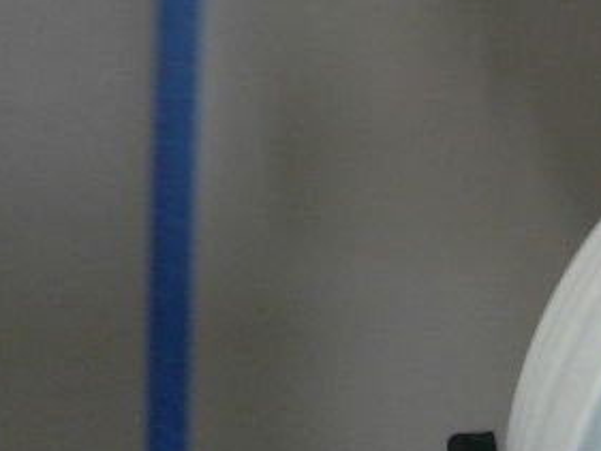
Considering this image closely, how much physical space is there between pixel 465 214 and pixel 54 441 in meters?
0.114

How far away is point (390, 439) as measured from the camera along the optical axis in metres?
0.263

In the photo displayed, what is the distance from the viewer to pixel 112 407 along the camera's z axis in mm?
255

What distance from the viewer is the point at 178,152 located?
0.784 ft

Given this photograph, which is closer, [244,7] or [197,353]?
[244,7]

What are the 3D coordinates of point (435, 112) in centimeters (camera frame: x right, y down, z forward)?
(3.3, -2.8, 24.1)

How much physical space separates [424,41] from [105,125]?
7.7cm

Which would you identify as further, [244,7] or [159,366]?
[159,366]

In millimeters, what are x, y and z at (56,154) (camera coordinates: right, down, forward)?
(-56, -17, 237)

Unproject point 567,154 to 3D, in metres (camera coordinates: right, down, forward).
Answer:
(0.068, -0.018, 0.247)

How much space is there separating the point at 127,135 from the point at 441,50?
7.7 centimetres

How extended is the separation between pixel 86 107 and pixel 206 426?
8.5 centimetres

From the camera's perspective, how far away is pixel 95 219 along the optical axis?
0.242 metres

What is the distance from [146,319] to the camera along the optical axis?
0.249 metres

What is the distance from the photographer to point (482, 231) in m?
0.250

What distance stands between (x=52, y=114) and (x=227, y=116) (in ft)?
0.129

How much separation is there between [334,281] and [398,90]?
0.165 feet

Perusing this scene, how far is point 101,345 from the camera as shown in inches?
9.85

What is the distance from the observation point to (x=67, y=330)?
248 mm

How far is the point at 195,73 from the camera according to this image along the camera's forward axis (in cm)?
23.4
